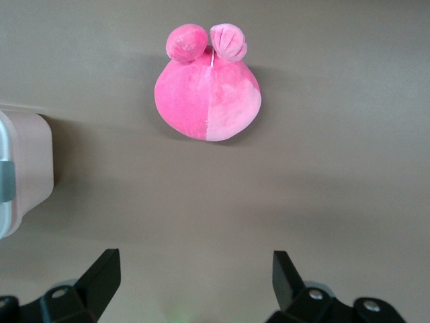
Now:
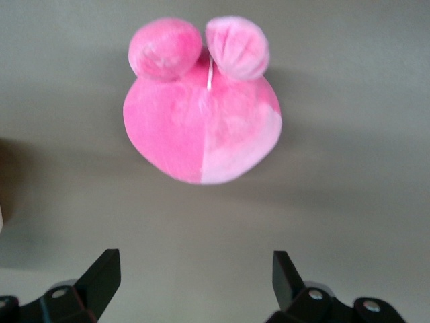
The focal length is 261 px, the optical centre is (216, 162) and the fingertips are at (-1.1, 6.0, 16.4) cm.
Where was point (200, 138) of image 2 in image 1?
[206, 96]
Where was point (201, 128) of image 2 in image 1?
[207, 90]
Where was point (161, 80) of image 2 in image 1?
[183, 61]
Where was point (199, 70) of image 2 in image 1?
[206, 56]
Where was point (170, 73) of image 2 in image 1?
[189, 55]
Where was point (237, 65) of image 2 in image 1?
[227, 49]
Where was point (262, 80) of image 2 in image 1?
[245, 66]
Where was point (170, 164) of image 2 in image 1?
[186, 118]
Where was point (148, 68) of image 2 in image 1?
[178, 51]
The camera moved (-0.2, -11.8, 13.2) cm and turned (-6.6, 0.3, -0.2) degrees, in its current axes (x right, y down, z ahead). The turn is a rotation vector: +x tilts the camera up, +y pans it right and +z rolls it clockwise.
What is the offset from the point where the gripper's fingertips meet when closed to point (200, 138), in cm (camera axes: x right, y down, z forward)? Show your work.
Same point in image 1: (206, 96)
Lens distortion: small
Without the rotation = (206, 96) rotated by (6.6, -0.3, 0.2) degrees = (205, 63)
Shift in y = 63 - 138 = -75 px
Pixels from centre = 63 - 162 = -99 px
Depth = (focal length * move down - pixels from centre * move ahead) / shift = (261 * (-11.8) - (-99) * 13.2) / (-75) = (-3079.8 - (-1306.8)) / (-75) = -1773 / (-75) = 23.6 cm
Right of the camera = (x - centre x) * depth / focal length = (200 - 216) * 23.6 / 261 = -1.4 cm
Down from the camera = (y - centre y) * depth / focal length = (138 - 162) * 23.6 / 261 = -2.2 cm
Offset = (right, down, depth) - fingertips = (-1.4, -2.2, 23.6) - (-1.1, 6.0, 16.4) = (-0.3, -8.2, 7.2) cm
Between the fingers? no
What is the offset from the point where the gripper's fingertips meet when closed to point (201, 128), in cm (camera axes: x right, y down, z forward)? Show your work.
Same point in image 1: (207, 90)
Lens distortion: small
Without the rotation = (207, 90) rotated by (6.6, -0.3, 0.2) degrees = (206, 56)
Shift in y = 56 - 128 = -72 px
Pixels from centre = 56 - 162 = -106 px
Depth = (focal length * move down - pixels from centre * move ahead) / shift = (261 * (-11.8) - (-106) * 13.2) / (-72) = (-3079.8 - (-1399.2)) / (-72) = -1680.6 / (-72) = 23.3 cm
Right of the camera = (x - centre x) * depth / focal length = (201 - 216) * 23.3 / 261 = -1.3 cm
Down from the camera = (y - centre y) * depth / focal length = (128 - 162) * 23.3 / 261 = -3.0 cm
Offset = (right, down, depth) - fingertips = (-1.3, -3.0, 23.3) - (-1.1, 6.0, 16.4) = (-0.2, -9.0, 6.9) cm
Between the fingers? no
